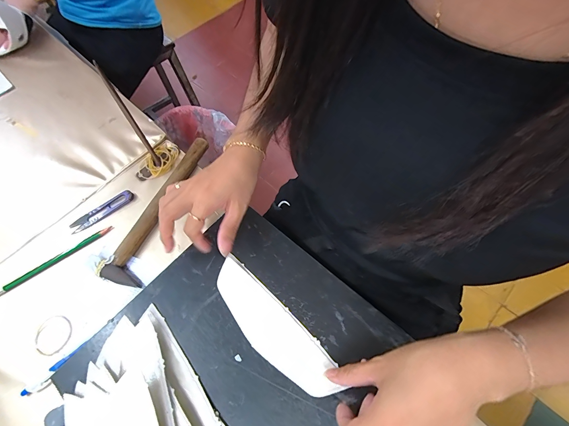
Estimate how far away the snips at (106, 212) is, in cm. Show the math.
Edge pixels: (71, 233), (134, 194)
Real span parallel to the image plane: about 11.2 cm
Apparent span = sqrt((134 - 71)^2 + (233 - 194)^2) = 74 px
Focal length: about 290 px
Distance = focal length * real span / apparent span = 290 * 11.2 / 74 = 43.9 cm
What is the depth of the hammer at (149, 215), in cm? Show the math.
Edge pixels: (207, 142), (107, 280)
Real span parallel to the image plane: about 25.5 cm
Apparent span = sqrt((207 - 107)^2 + (280 - 142)^2) = 170 px
Distance = focal length * real span / apparent span = 290 * 25.5 / 170 = 43.5 cm
